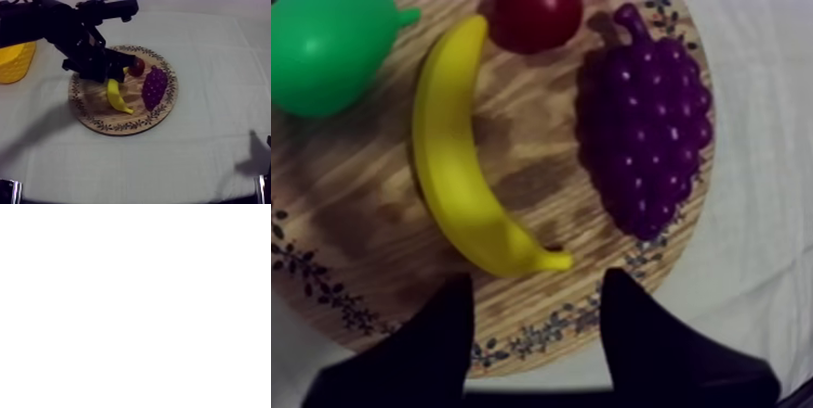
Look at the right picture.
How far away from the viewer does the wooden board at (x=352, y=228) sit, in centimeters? about 22.8 cm
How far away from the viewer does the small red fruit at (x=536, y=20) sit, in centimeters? about 20.3 cm
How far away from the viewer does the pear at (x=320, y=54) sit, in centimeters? about 16.1 cm
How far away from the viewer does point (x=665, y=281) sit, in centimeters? about 29.4 cm
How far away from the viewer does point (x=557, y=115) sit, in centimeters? about 25.6 cm
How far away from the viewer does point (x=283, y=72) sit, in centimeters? about 15.9 cm
